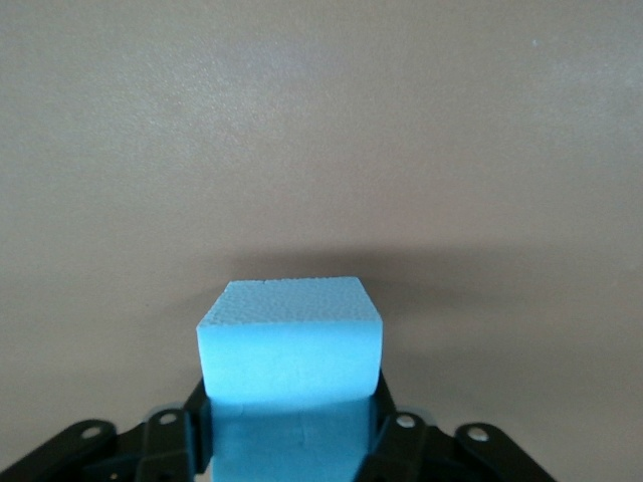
Which is at a greater distance from the camera, the light blue block at x=291, y=340 or the spot at x=336, y=80? -> The spot at x=336, y=80
How far is the spot at x=330, y=68 from me, looking through this camera? Use cm. Roughly is fine. -> 17 cm
Estimate how far the spot at x=10, y=284 lies from the light blue block at x=291, y=340 in the physical scene. Use cm. Roughly is fine. -> 14 cm
Measure the straight-line distance from the spot at x=547, y=136 to the spot at x=361, y=238. Use cm. Roughly is fine. -> 10 cm
depth from camera for the spot at x=190, y=122
Use cm. Roughly is fine. -> 17 cm
